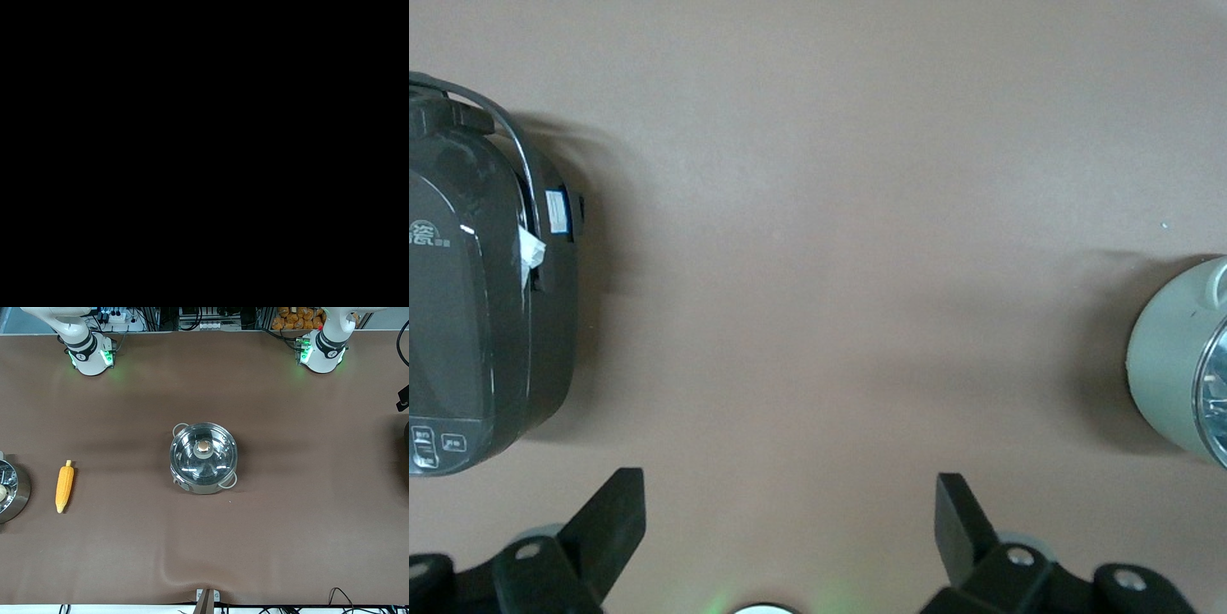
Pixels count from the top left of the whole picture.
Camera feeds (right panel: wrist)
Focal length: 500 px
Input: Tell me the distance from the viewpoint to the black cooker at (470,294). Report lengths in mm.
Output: 433 mm
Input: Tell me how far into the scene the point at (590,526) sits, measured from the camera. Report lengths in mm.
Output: 116 mm
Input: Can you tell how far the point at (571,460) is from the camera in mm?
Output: 673 mm
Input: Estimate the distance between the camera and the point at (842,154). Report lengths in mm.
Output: 594 mm
